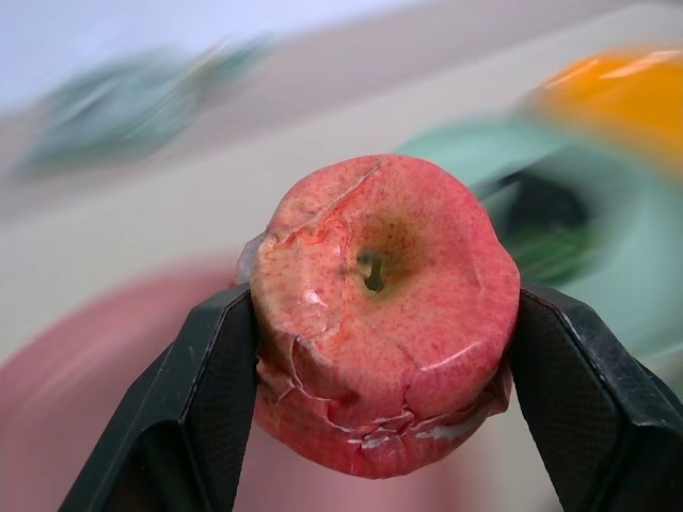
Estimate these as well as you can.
[request] Any pink apple in view?
[reply] yes
[request] Find the distance between the spot at (321, 273) and the camera. Round it.
[reply] 3 inches
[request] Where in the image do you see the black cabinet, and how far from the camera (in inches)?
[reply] black cabinet not found
[request] Find the distance between the spot at (70, 101) and the camera. Round it.
[reply] 15 inches
